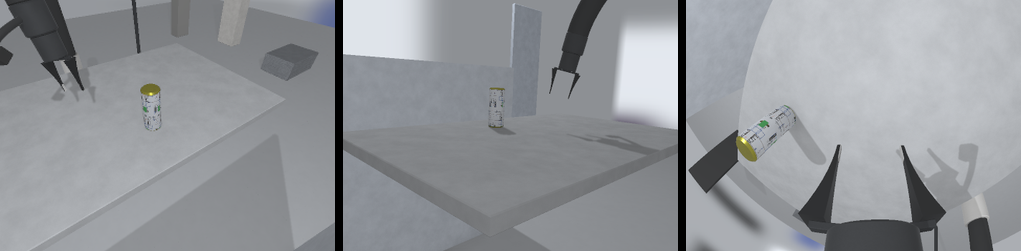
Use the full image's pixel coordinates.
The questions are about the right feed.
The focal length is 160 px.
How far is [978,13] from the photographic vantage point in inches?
5.44

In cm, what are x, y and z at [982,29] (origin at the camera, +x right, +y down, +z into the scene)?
(18.6, -13.6, 14.9)

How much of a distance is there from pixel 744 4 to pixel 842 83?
0.61 meters

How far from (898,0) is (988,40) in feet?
0.49

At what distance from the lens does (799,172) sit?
1.449 ft

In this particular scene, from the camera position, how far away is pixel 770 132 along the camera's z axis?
26.0 centimetres

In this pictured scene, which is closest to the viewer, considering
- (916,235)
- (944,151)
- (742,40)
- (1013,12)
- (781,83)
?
(916,235)

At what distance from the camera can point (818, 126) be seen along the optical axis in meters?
0.33

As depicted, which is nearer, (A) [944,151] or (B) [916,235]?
(B) [916,235]

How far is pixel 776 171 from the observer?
49.1 centimetres

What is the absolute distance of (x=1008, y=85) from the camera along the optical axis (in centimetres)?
17.1

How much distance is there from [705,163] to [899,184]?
2121 mm

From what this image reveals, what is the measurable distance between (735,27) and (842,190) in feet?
2.50

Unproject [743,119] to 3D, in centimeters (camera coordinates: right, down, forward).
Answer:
(-33.8, -1.1, 41.1)

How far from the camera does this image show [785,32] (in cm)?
23.9

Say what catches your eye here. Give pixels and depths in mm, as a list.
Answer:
- can (765, 132): 250 mm

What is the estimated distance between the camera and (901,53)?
0.21 metres
